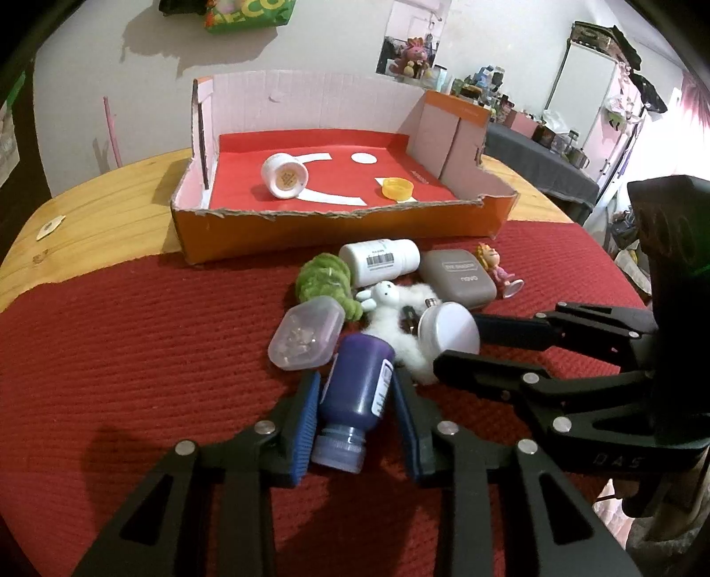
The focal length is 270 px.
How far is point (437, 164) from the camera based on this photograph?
314 millimetres

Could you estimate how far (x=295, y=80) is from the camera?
24.0 centimetres

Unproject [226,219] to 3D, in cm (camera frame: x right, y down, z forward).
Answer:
(-7.4, -5.1, 13.8)

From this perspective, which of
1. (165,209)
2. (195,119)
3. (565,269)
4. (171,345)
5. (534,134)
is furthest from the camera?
(534,134)

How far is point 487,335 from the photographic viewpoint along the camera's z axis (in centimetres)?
14.0

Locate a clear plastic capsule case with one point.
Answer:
(306, 332)

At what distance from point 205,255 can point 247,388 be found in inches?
3.81

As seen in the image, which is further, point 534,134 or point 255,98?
point 534,134

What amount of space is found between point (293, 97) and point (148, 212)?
218 millimetres

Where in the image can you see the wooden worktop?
(102, 208)

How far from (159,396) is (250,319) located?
70mm

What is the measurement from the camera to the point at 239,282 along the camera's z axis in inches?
6.45

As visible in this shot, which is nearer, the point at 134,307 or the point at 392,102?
the point at 134,307

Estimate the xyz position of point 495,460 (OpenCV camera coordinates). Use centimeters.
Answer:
(4.1, 4.5, 6.2)

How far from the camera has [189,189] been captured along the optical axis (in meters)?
0.16

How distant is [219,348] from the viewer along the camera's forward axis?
13.4cm

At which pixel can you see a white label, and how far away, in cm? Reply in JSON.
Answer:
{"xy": [382, 388], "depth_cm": 11.1}

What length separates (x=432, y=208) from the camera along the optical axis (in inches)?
6.80

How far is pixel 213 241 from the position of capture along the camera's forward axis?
0.15 m

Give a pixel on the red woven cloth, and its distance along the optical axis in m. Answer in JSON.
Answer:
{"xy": [132, 355], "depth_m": 0.117}

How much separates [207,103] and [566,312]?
368 millimetres

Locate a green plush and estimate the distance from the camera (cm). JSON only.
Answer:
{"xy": [326, 284], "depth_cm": 13.9}
